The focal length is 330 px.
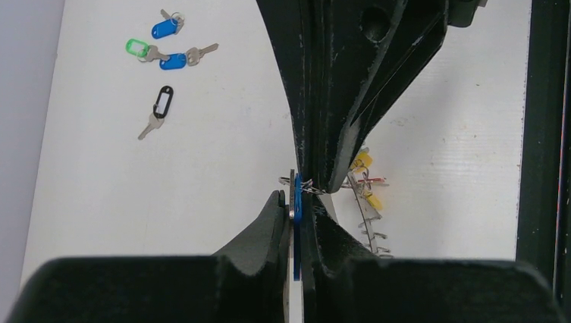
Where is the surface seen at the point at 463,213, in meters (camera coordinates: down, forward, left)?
(0.052, 0.316, -0.177)

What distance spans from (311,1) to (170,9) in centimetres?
47.4

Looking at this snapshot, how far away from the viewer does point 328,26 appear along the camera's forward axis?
0.297 ft

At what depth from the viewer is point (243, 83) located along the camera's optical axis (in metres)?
0.430

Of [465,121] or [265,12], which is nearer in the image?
[265,12]

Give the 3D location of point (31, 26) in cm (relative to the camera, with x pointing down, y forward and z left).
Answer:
(-21.7, 54.5, 40.9)

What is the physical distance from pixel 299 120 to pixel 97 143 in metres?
0.506

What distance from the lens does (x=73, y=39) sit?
570 mm

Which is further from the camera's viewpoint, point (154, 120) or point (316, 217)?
point (154, 120)

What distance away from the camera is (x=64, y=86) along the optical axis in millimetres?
569

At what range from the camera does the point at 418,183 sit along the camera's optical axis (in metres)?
0.335

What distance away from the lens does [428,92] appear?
1.113 feet

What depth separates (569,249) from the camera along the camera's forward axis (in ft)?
0.925

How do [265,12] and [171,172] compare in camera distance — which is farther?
[171,172]

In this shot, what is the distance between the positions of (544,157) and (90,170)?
59.5cm

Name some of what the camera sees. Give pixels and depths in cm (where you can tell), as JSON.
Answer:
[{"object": "blue-tagged key", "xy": [297, 204], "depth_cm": 12.0}, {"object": "keyring", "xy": [374, 201]}]

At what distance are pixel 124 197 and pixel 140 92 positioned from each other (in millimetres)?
158

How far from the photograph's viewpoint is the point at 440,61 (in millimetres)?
337
